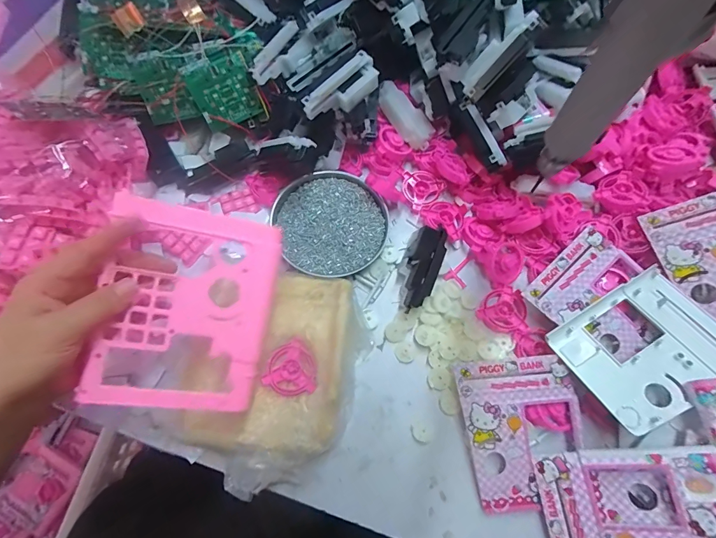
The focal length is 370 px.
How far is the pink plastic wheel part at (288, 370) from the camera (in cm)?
37.6
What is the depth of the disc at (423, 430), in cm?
37.6
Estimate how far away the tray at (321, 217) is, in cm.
43.9
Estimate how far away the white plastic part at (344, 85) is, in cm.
41.1
